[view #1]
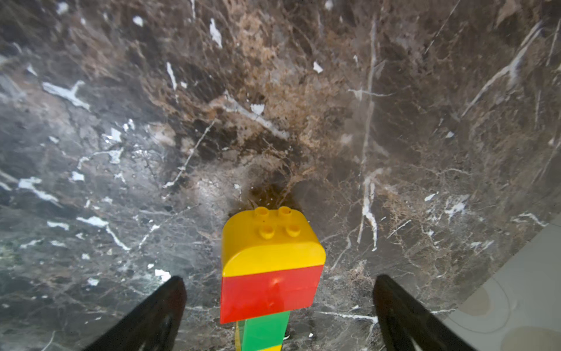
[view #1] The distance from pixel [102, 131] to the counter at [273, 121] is 82 millimeters.
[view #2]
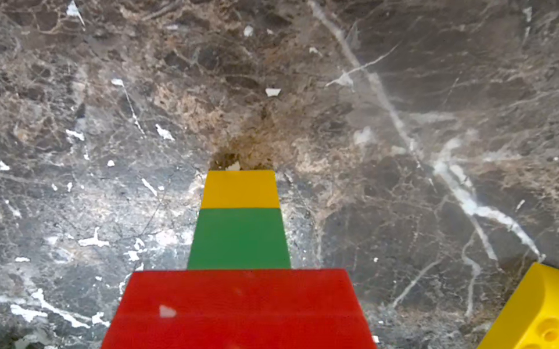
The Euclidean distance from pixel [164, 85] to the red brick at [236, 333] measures 113 millimeters.
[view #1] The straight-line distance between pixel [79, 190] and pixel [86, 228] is 22 millimeters.
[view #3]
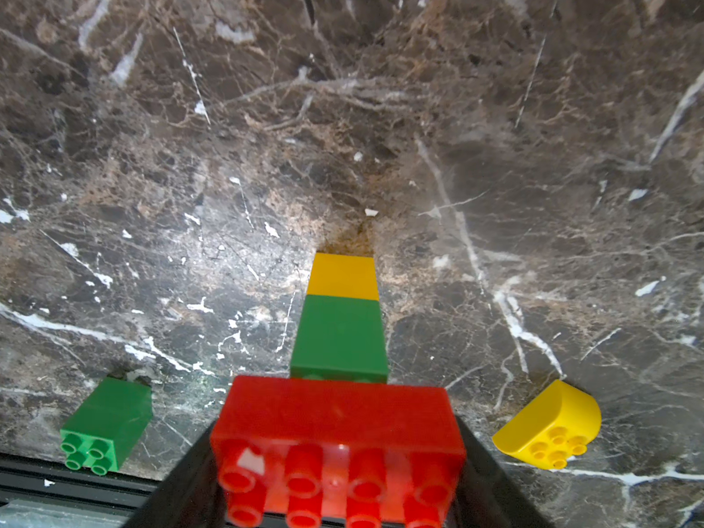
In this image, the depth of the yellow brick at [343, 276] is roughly 141 millimeters.
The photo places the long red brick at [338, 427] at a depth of 76 millimeters.
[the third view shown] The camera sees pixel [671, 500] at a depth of 258 millimeters.
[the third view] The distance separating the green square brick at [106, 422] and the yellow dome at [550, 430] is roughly 276 millimeters.
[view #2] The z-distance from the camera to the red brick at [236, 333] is 92 millimeters.
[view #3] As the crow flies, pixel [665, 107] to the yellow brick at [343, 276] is 152 millimeters.
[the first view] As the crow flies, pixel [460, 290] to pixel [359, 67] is 355 millimeters.
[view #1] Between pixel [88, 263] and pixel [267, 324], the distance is 117 millimeters.
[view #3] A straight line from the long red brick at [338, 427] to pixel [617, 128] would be 163 millimeters long.
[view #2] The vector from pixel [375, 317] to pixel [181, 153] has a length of 136 millimeters.
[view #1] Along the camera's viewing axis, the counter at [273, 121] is 112 millimeters out.
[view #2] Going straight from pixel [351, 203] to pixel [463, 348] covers 113 millimeters.
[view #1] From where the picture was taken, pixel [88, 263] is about 117 millimeters away.
